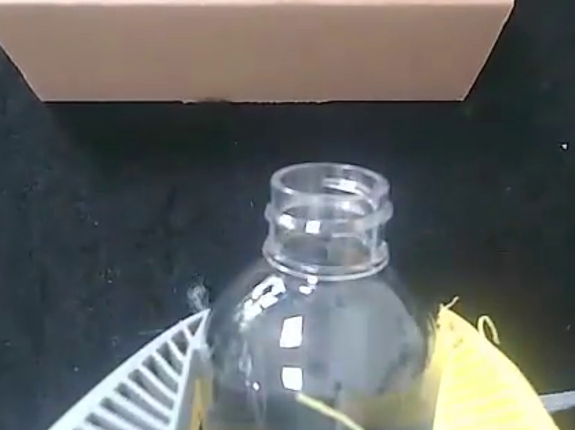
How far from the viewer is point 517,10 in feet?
0.87

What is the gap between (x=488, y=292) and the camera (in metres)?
0.21

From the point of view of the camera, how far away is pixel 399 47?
20.8 cm

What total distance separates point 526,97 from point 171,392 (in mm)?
199

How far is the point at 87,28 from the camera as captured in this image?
19.8 centimetres

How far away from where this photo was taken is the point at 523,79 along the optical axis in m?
0.25

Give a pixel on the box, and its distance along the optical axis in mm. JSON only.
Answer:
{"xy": [240, 48], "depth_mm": 210}

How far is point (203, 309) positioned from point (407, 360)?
4.53 inches

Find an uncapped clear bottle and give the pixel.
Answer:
[324, 317]

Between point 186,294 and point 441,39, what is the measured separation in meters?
0.12

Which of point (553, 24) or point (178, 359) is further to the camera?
point (553, 24)

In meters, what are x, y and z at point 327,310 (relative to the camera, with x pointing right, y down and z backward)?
(0.007, 0.016, -0.105)

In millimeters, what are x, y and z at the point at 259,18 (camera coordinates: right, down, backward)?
(-8, -60, -196)

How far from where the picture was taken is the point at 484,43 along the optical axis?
0.21 m

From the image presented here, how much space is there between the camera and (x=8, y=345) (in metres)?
0.20

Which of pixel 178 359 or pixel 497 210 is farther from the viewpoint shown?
pixel 497 210

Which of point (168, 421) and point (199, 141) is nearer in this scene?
point (168, 421)

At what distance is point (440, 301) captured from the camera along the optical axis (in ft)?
0.69
